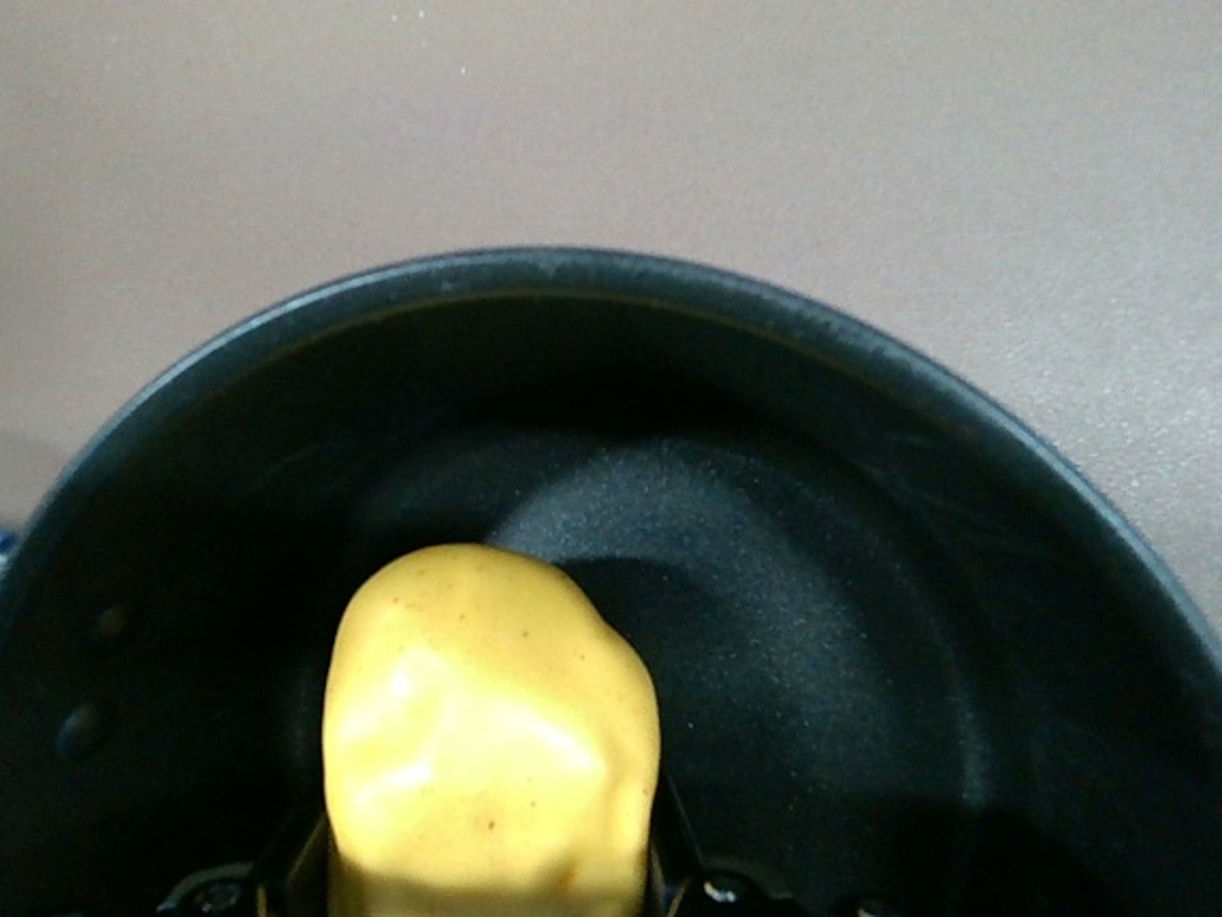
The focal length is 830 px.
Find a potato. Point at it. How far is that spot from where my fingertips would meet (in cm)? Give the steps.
Where the fingertips would meet: pixel (490, 815), depth ≈ 16.4 cm
Potato: pixel (489, 781), depth ≈ 12.5 cm
Forward = object depth - fingertip depth = 12.5 - 16.4 = -3.9 cm
Right of the fingertips ≈ 0.2 cm
Down from the fingertips ≈ -1.9 cm
Total distance = sqrt(forward^2 + right^2 + down^2) = sqrt((-3.9)^2 + 0.2^2 + (-1.9)^2) = 4.3 cm
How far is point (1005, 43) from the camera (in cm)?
15.9
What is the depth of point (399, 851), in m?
0.127
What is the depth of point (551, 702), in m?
0.127
